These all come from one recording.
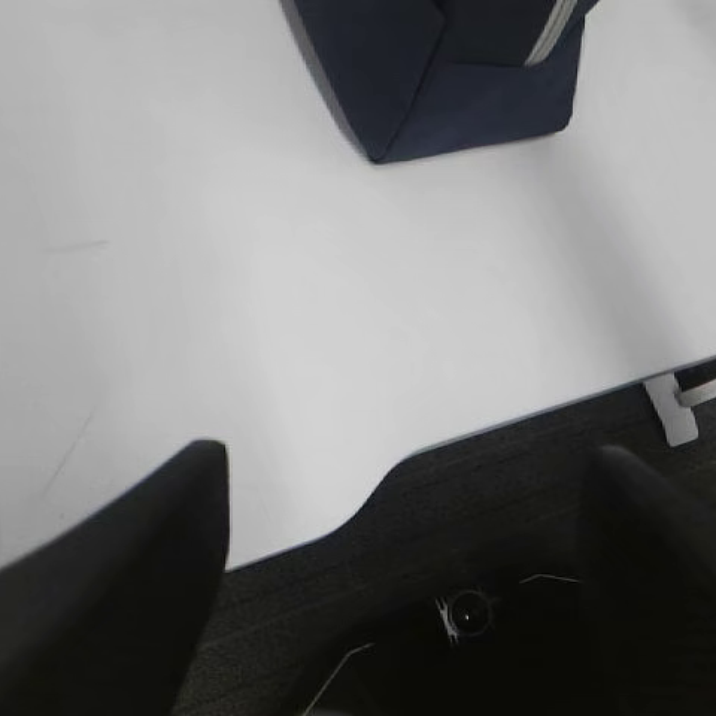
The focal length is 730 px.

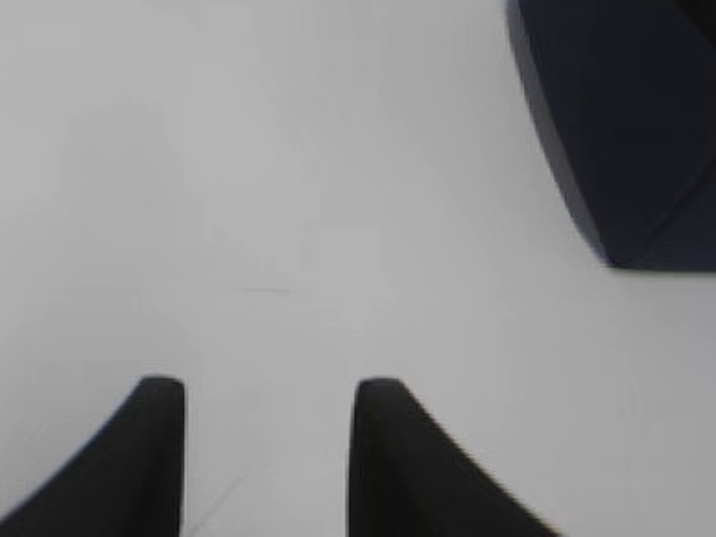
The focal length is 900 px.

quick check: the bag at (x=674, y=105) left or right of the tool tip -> Right
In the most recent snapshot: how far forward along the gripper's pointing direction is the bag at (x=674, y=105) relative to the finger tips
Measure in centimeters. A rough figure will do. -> 28cm
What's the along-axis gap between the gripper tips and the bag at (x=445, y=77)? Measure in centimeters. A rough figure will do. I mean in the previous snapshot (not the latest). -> 29cm
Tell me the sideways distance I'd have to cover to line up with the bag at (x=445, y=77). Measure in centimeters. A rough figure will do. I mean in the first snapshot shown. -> 2cm right
